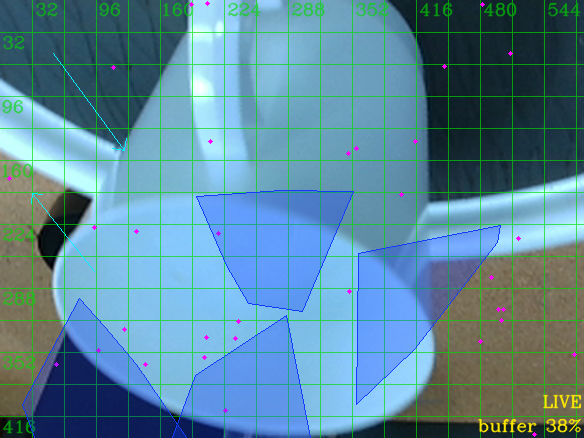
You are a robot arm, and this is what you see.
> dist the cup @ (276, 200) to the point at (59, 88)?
Looks like 0.121 metres.
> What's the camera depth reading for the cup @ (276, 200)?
It's 0.106 metres away.
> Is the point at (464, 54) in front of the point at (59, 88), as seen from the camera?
yes
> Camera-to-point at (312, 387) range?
That's 0.153 metres.
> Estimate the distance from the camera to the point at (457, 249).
About 0.208 metres from the camera.
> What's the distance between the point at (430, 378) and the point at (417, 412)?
Just about 0.073 metres.
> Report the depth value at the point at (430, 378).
I'd say 0.651 metres.
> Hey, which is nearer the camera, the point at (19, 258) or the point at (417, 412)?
That's the point at (19, 258).
